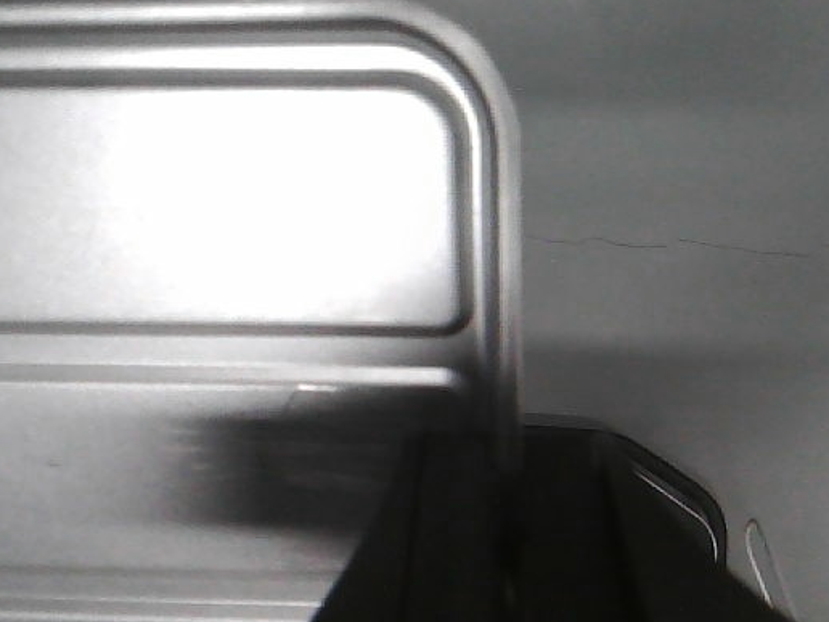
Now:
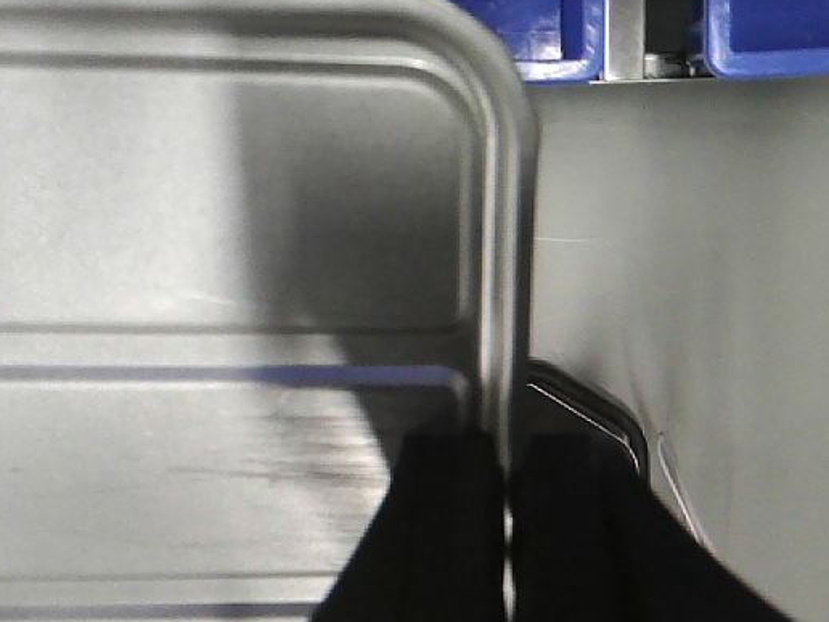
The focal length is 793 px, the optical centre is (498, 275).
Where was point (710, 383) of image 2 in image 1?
[807, 471]
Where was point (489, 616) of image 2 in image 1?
on the gripper
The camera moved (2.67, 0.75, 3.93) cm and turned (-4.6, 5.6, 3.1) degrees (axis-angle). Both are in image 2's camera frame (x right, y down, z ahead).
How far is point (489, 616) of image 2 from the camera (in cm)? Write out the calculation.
In image 1: it moves with the camera, so can't triangulate
Estimated depth ~ 7.8 cm
